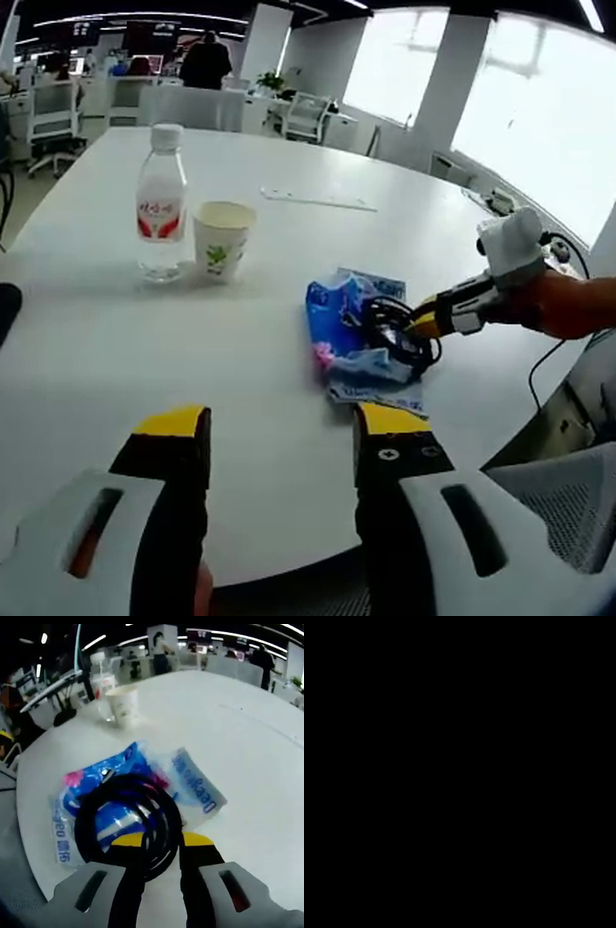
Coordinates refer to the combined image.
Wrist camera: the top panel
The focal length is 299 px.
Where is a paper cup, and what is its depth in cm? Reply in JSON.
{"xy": [222, 238], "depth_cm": 30.9}
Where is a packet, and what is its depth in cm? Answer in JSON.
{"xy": [356, 341], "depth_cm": 30.1}
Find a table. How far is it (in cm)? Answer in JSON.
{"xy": [105, 365], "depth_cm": 22.4}
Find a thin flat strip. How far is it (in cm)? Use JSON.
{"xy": [316, 198], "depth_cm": 64.8}
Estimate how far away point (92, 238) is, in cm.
35.4
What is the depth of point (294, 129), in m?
3.158
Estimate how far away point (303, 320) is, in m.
0.334
